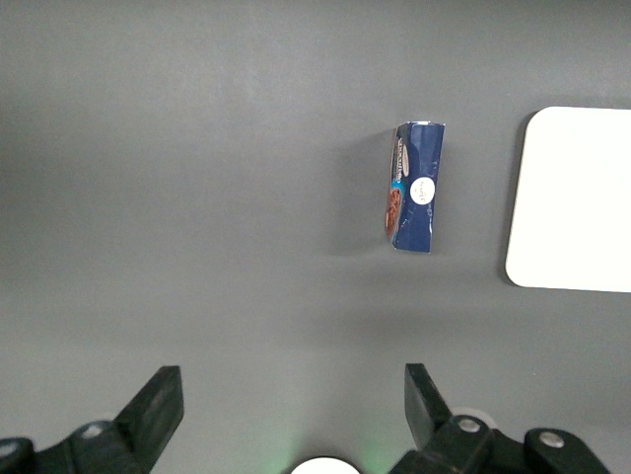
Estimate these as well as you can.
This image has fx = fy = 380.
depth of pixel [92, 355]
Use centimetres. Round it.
About 58 centimetres
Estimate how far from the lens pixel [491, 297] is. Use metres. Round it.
About 0.56 metres
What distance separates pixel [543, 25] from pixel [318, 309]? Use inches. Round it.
About 18 inches
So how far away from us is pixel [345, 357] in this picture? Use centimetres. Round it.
About 58 centimetres
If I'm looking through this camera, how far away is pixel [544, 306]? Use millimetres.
About 563 millimetres
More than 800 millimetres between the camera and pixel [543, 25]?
No
